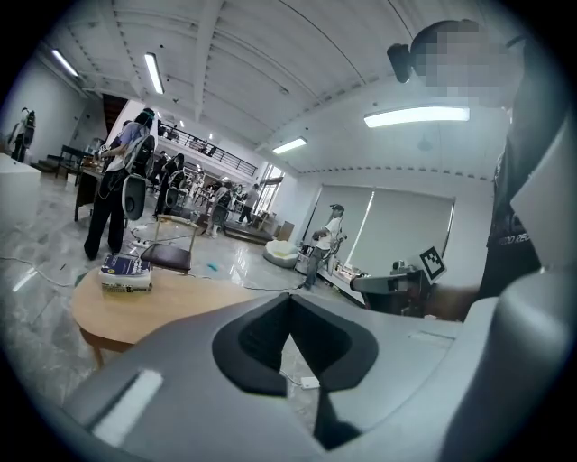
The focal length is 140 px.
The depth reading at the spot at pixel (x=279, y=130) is 2.7 m.
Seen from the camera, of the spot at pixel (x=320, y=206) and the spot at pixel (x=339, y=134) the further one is the spot at pixel (x=320, y=206).
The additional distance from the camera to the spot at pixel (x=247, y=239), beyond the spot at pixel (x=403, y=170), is 1.8 m.
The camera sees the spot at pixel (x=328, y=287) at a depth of 2.9 m.
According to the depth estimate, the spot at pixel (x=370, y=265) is 2.6 m from the camera.
